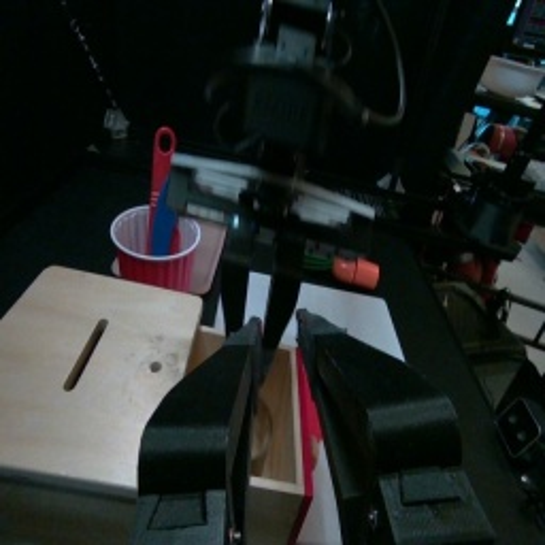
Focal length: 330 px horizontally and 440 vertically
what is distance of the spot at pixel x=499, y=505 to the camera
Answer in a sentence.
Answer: The spot at pixel x=499, y=505 appears at a camera distance of 34.7 centimeters.
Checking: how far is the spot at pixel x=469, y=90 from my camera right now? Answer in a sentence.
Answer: The estimated depth of the spot at pixel x=469, y=90 from the camera is 81.7 centimeters.
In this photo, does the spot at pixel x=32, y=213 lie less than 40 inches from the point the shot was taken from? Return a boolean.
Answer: true
